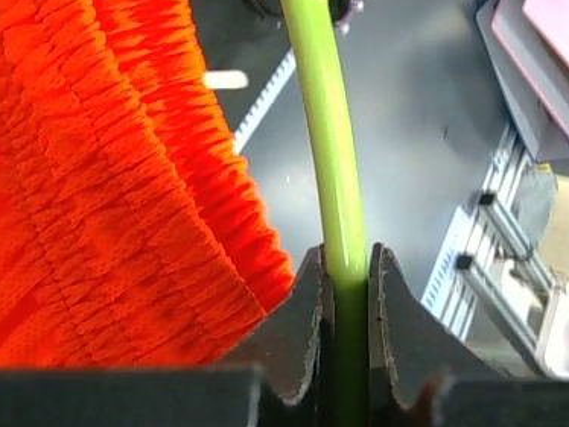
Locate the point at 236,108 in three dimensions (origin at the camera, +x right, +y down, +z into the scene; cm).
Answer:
(-4.4, -10.0, 56.9)

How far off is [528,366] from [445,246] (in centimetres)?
30.5

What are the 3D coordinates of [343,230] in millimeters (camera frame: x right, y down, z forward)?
(12, 3, 116)

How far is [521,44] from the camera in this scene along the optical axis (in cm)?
87.6

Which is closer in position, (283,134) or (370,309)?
(370,309)

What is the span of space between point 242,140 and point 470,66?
456mm

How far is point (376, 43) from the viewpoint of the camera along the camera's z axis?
71.6cm

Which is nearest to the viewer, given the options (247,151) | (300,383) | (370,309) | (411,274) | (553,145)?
(300,383)

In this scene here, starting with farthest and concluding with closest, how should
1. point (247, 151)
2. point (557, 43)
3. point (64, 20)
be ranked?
point (557, 43), point (247, 151), point (64, 20)

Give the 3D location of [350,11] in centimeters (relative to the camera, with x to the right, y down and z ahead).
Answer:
(7.6, -23.4, 67.4)

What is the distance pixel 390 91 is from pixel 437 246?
0.22 m

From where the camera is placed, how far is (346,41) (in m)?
0.68

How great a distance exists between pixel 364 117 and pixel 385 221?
0.422 feet

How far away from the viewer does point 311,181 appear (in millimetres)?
636

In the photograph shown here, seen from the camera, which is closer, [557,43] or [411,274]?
[411,274]

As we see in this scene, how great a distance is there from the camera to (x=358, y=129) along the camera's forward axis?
0.69 meters

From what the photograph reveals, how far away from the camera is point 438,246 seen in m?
0.79

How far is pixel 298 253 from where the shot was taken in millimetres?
623

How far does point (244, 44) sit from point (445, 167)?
36.5 cm

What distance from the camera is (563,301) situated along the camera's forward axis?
3.223ft

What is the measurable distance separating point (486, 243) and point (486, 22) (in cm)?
34.7

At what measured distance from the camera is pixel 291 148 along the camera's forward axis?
617mm

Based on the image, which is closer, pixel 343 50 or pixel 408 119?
pixel 343 50
